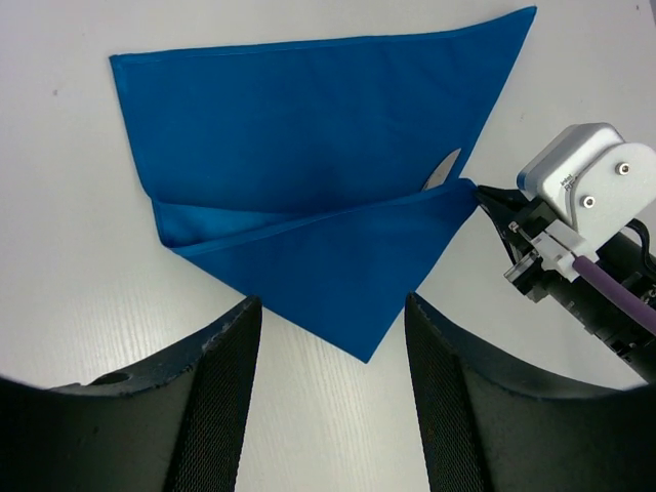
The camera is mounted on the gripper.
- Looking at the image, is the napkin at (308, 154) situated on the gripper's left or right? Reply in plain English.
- I'm going with left.
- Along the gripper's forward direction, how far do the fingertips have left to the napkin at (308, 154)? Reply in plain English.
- Still 24.1 cm.
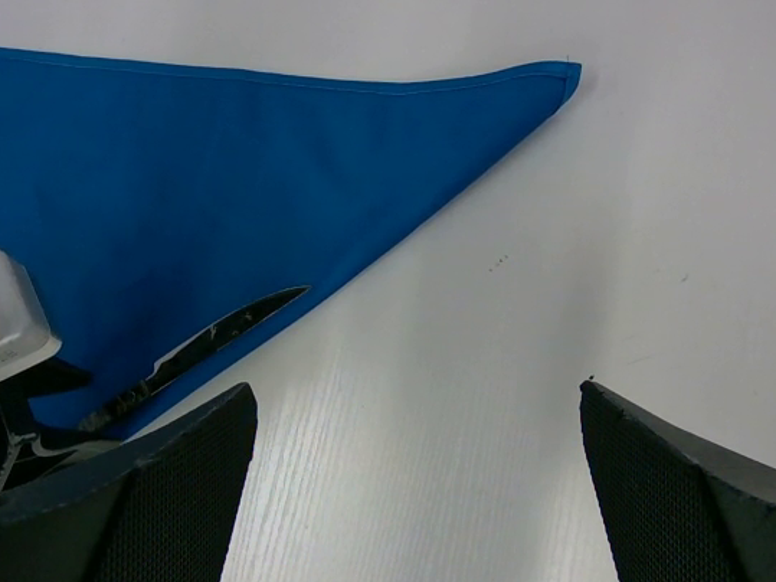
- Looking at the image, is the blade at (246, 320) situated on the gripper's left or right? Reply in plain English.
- I'm going with left.
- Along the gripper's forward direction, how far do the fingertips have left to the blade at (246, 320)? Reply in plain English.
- Still 14.4 cm.
